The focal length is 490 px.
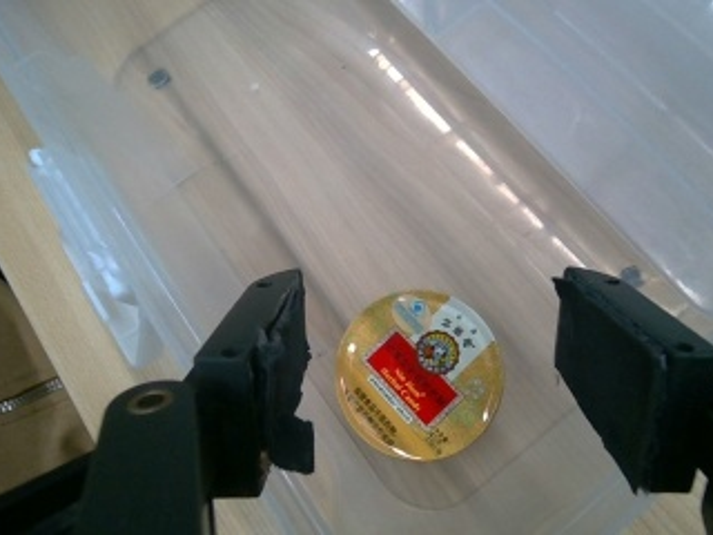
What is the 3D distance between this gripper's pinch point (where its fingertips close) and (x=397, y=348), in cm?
9.2

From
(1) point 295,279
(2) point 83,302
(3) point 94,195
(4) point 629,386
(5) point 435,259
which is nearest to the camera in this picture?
(4) point 629,386

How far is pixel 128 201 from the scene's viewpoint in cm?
27.1

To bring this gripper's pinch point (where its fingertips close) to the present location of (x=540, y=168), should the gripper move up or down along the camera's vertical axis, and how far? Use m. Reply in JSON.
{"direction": "up", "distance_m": 0.056}

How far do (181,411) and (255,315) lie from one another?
24 mm

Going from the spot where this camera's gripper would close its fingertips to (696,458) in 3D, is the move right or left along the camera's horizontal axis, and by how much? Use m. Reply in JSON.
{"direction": "right", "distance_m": 0.033}

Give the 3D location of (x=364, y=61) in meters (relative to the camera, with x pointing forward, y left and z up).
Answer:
(0.269, -0.005, 0.115)

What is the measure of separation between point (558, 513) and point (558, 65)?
21.9cm

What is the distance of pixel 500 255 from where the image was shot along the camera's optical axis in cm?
22.9

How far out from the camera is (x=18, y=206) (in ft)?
0.927

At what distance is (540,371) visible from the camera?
0.212 metres

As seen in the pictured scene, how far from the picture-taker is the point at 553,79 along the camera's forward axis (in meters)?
0.249

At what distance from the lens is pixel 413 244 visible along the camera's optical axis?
0.237m

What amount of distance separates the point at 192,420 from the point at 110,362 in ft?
0.700

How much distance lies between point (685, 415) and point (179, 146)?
0.268 metres

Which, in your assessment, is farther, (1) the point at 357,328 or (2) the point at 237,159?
(2) the point at 237,159

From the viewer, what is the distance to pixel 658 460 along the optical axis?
0.224 ft

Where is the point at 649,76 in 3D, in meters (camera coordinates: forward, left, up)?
(0.242, -0.153, 0.100)

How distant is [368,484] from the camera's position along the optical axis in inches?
8.35

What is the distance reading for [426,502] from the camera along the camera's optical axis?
20.6 centimetres

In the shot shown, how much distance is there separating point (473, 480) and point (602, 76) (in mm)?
212

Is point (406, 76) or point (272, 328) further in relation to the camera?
point (406, 76)

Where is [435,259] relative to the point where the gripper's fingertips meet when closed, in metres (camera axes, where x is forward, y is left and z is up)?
(0.122, -0.022, 0.010)

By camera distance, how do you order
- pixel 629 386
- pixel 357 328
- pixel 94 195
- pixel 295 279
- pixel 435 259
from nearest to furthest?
pixel 629 386, pixel 295 279, pixel 94 195, pixel 357 328, pixel 435 259

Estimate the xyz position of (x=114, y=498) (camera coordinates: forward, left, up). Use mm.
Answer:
(52, 25, -24)

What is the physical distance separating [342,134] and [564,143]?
0.379ft

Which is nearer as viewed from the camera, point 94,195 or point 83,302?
point 94,195
